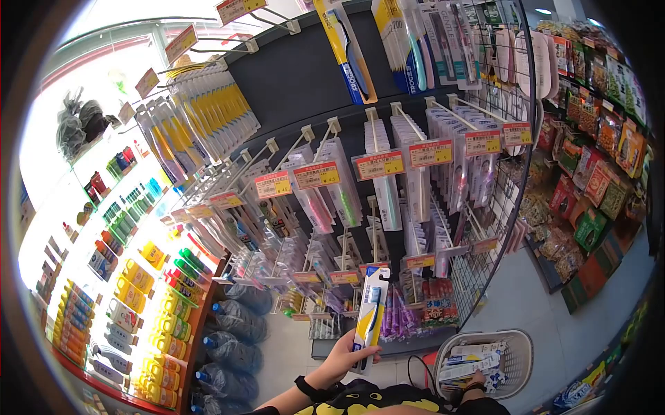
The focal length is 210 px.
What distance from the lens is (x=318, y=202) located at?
1.683 feet

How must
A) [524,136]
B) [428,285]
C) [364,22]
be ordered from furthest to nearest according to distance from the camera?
[428,285]
[364,22]
[524,136]

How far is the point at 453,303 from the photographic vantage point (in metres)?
0.903

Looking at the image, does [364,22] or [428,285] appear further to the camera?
[428,285]

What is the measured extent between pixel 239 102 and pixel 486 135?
585mm

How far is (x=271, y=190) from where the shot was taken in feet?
1.145

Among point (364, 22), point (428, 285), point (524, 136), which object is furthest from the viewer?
point (428, 285)

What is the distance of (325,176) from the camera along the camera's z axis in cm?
33.8

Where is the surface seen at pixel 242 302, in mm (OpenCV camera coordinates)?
(-697, 691, 1323)

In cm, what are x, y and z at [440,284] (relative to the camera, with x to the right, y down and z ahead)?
(56.3, 42.5, 102.3)

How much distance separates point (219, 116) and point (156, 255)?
1138 millimetres

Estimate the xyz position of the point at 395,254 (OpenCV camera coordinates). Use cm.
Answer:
(31.5, 26.3, 113.7)

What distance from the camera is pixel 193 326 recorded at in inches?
39.84

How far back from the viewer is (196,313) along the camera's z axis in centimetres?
108.5

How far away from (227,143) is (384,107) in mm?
410

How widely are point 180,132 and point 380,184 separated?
0.514 meters

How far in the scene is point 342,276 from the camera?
0.534 m

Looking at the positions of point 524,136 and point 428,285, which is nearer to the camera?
point 524,136

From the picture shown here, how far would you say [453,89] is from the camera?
46.3 cm

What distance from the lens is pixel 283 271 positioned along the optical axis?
0.640 meters

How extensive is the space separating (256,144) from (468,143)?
1.870ft

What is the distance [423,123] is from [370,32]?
284 millimetres
